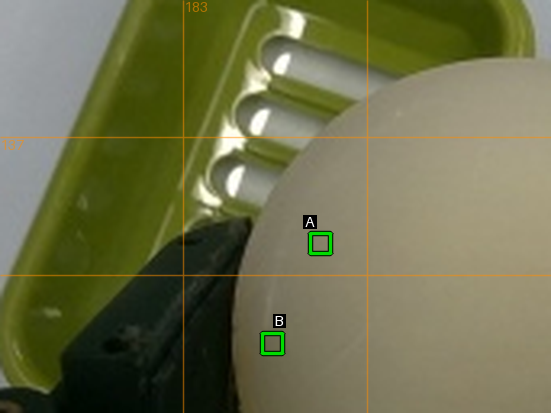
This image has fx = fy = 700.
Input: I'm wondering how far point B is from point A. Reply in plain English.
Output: From point A to point B it is 0.5 in.
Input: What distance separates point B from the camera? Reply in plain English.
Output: Along the camera's viewing axis, point B is 3.2 in out.
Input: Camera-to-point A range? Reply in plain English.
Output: The camera's distance to point A comes out to 3.1 in.
